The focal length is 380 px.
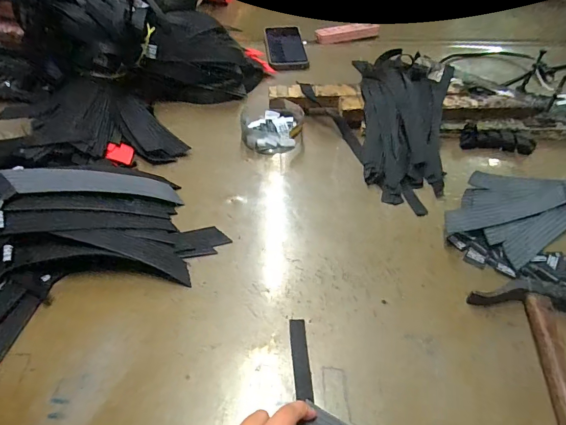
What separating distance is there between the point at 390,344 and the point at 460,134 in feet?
1.246

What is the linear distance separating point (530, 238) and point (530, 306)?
104mm

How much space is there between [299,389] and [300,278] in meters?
0.121

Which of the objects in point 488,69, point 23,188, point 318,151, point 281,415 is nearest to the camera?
point 281,415

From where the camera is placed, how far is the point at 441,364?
0.374 m

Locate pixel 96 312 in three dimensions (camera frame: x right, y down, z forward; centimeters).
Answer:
(-20.3, 10.9, 41.0)

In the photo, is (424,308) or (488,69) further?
(488,69)

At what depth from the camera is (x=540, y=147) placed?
1.941 ft

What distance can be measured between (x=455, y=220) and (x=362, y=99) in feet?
0.813

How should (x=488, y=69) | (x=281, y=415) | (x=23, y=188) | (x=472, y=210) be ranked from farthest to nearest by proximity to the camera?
(x=488, y=69), (x=472, y=210), (x=23, y=188), (x=281, y=415)

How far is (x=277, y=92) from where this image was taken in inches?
24.62

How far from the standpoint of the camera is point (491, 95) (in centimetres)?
62.3

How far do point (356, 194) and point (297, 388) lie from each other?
10.65 inches

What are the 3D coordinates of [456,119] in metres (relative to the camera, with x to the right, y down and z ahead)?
(0.280, -0.150, 0.606)

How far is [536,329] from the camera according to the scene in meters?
0.384

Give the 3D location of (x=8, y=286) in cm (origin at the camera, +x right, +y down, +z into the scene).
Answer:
(-29.6, 7.9, 40.5)

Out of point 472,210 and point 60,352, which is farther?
point 472,210

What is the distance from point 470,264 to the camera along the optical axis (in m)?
0.452

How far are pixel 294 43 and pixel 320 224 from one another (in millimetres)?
504

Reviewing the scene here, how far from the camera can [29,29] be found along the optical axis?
55.2cm

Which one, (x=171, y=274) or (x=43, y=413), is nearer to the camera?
(x=43, y=413)

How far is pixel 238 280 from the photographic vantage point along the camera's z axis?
17.07 inches

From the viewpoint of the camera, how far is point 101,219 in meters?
0.465
